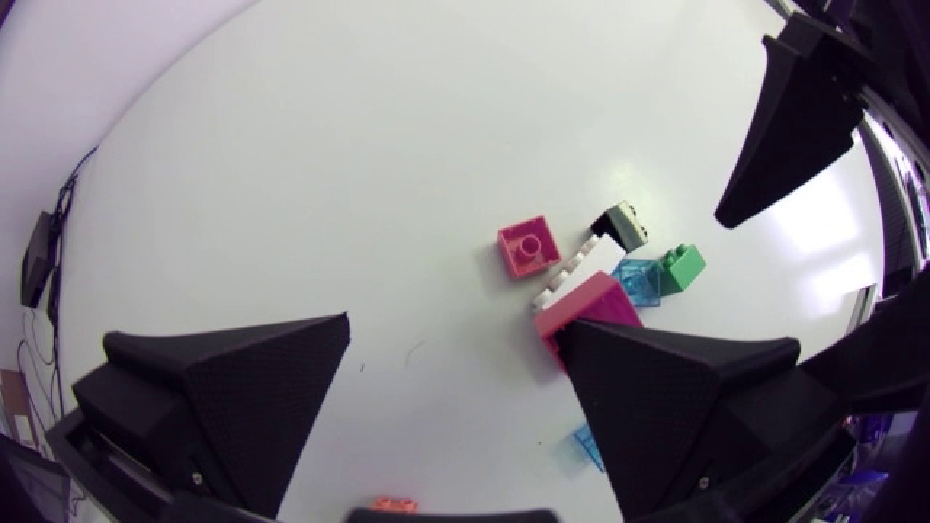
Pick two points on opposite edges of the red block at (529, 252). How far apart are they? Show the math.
Actual size ≈ 3.3 cm
Opposite edges: (519, 223), (537, 271)
Size in the image = √((537 - 519)² + (271 - 223)²) = 51 px
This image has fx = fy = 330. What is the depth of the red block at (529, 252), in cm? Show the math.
Depth = focal length · actual size / size in the image = 330 · 3.3 / 51 = 21.4 cm
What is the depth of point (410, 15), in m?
0.307
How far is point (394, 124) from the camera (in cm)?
26.1
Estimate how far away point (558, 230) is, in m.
0.225
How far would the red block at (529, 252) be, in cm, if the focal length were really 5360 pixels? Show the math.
Depth = focal length · actual size / size in the image = 5360 · 3.3 / 51 = 346.8 cm
